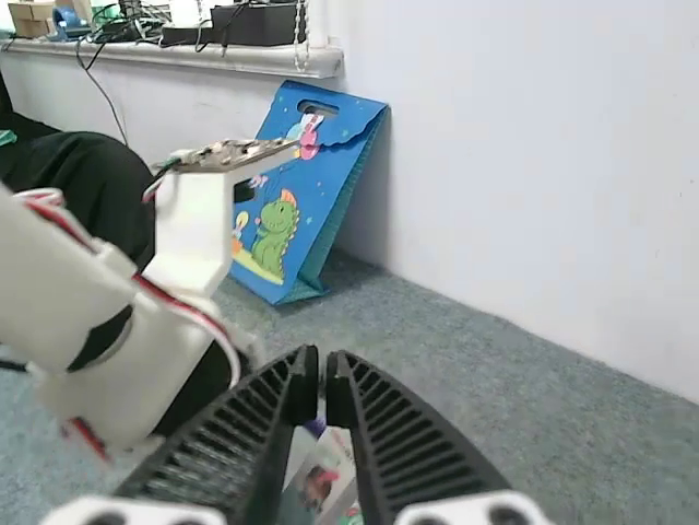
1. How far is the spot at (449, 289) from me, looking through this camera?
0.611m
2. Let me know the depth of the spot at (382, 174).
0.626m
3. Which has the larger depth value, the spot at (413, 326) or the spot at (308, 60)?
The spot at (308, 60)
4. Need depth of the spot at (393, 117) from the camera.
0.578m
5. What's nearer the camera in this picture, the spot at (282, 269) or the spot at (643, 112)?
The spot at (643, 112)
